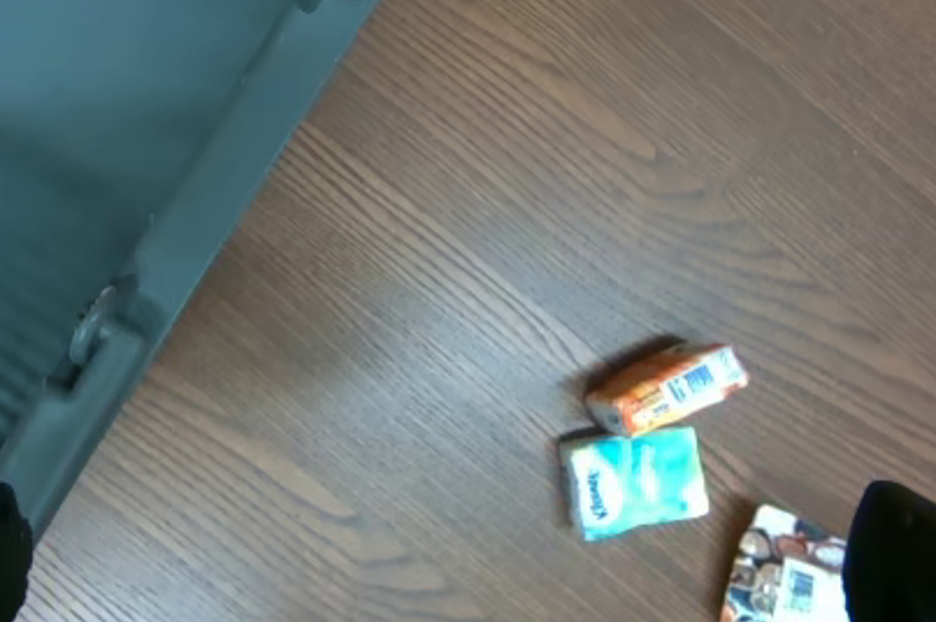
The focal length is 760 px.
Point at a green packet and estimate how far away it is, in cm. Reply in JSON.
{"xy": [635, 472], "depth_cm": 42.5}
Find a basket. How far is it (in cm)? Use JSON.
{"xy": [5, 38], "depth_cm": 40.7}
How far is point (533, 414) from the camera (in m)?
0.45
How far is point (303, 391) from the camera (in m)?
0.44
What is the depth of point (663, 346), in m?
0.46
